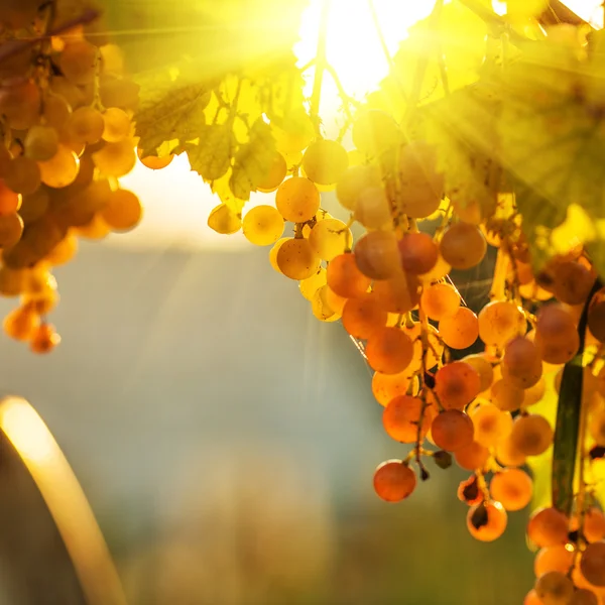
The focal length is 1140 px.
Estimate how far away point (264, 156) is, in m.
0.384
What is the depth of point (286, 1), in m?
0.367
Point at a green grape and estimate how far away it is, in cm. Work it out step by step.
Pixel: (325, 161)
Opposite edges: (307, 174), (344, 148)
Size in pixels = sqrt((344 - 307)**2 + (174 - 148)**2) = 45 px
True size ~ 1.5 cm
Depth = focal length * true size / size in pixels = 1140 * 1.5 / 45 = 38.0 cm
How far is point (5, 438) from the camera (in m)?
0.456
